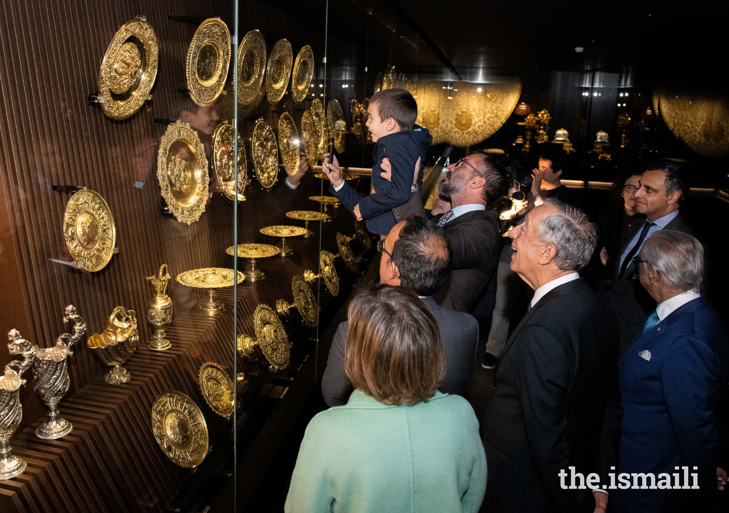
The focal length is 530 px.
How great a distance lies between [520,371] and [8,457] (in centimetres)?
155

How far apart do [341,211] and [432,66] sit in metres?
4.93

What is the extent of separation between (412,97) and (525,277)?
133cm

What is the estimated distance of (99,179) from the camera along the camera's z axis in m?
1.80

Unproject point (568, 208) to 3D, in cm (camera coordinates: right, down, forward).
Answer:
(75, -18, 196)

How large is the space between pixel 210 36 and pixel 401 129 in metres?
1.19

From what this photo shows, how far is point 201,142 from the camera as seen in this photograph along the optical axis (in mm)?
2080

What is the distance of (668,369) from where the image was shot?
2.04 meters

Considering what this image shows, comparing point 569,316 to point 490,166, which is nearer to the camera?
point 569,316

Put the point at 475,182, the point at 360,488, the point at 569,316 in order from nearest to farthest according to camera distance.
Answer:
the point at 360,488 < the point at 569,316 < the point at 475,182

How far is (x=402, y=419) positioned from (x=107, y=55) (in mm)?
1509

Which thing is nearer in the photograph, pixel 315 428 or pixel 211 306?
pixel 315 428

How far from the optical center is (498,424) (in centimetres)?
195

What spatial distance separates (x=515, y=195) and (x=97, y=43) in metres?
3.98

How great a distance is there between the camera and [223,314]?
211cm

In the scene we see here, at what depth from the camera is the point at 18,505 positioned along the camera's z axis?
137 centimetres

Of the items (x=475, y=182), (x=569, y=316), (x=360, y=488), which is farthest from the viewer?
(x=475, y=182)

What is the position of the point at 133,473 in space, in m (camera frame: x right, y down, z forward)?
(-0.74, 0.70, 1.71)

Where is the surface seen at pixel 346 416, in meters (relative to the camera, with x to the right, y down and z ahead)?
(-0.04, 0.34, 1.15)

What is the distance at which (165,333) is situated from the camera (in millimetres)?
2066

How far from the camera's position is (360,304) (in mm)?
1281

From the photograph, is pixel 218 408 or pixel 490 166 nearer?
pixel 218 408

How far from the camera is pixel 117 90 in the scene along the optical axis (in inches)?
73.1
